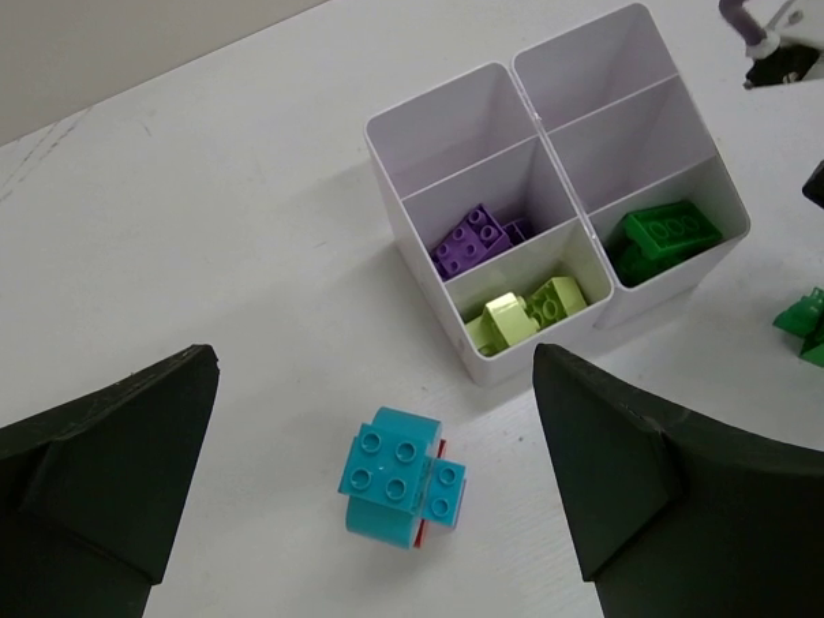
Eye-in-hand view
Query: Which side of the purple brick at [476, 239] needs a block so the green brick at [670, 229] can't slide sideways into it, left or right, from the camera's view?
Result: right
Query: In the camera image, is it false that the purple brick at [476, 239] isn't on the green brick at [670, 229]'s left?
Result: yes
